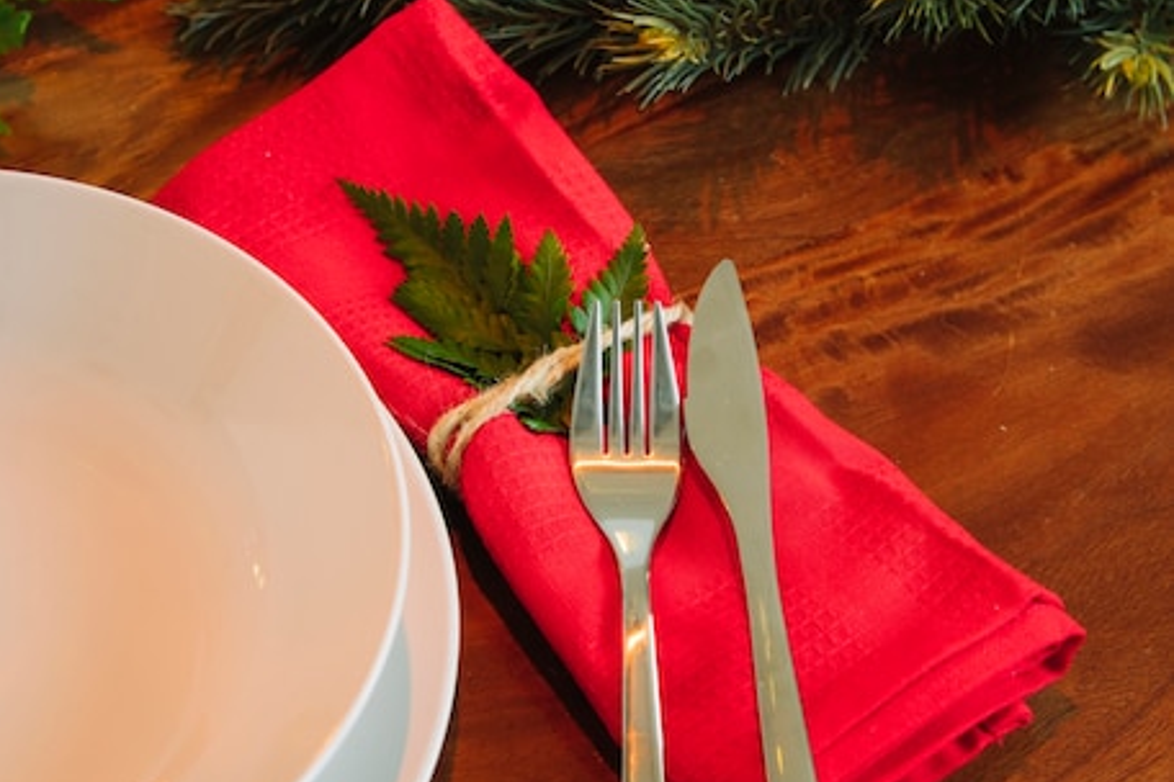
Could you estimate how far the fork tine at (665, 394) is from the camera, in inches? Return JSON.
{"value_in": 23.6}
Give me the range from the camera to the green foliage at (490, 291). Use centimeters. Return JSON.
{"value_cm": 63.1}
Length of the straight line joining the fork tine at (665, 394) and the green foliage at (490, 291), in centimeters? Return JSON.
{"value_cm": 5.6}
